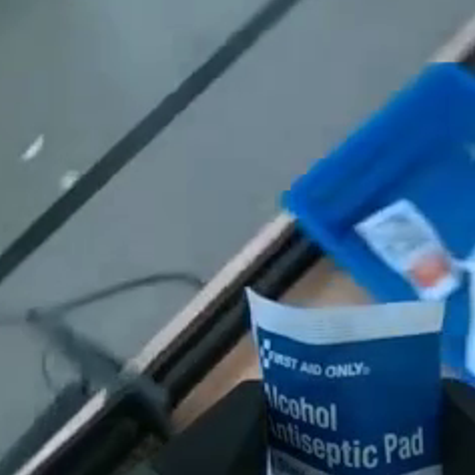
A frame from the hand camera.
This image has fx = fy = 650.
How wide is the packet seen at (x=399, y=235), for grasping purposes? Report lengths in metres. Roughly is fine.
0.03 meters
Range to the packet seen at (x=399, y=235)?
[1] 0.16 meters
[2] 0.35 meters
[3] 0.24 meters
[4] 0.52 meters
2
